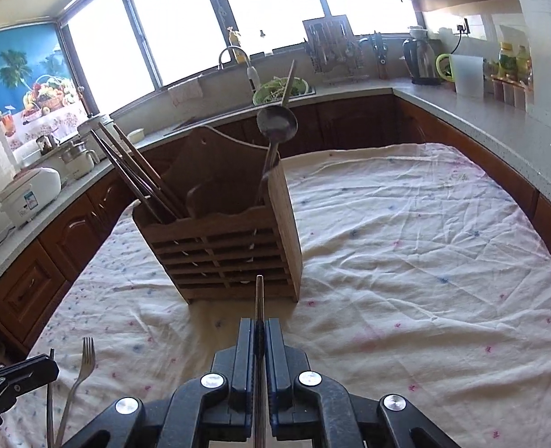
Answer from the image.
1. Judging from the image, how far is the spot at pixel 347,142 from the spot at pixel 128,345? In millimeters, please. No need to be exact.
1186
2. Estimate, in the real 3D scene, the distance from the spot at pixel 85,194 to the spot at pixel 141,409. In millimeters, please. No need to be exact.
1339
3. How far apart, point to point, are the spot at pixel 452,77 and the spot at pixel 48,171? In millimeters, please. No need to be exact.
1735
